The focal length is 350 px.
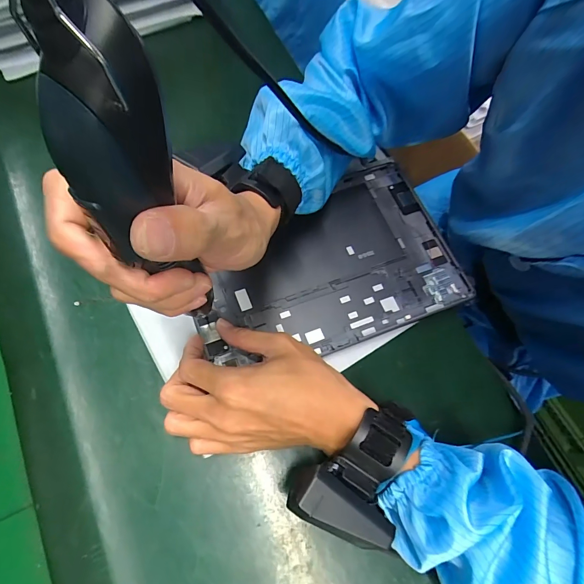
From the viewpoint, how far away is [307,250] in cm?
35.0

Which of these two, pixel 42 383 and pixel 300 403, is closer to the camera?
pixel 300 403

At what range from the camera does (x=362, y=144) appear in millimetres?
326

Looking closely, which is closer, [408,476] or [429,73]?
[408,476]

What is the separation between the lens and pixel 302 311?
1.068 ft

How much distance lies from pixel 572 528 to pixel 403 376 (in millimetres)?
139

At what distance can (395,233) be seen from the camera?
0.370 metres

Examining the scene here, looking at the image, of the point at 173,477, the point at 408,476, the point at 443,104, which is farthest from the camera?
the point at 443,104

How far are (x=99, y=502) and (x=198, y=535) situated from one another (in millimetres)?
78

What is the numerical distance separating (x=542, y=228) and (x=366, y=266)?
0.139 m

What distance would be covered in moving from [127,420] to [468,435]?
0.288 m

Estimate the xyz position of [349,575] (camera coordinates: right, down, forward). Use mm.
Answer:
(42, 208, 253)

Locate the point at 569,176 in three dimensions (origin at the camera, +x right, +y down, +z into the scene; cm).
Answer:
(18.1, -7.5, 25.4)

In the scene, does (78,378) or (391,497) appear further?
(78,378)

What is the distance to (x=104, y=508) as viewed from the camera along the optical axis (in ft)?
0.798

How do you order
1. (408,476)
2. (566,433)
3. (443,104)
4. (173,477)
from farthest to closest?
1. (566,433)
2. (443,104)
3. (173,477)
4. (408,476)

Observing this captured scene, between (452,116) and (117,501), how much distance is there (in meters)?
0.405

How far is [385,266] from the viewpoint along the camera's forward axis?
0.350 meters

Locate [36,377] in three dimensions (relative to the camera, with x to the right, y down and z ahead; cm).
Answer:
(-21.0, 7.0, 26.9)

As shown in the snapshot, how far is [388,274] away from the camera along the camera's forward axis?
0.348m

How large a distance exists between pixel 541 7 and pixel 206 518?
0.384 m

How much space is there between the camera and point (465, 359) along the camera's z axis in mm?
335

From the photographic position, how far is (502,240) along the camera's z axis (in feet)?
0.962
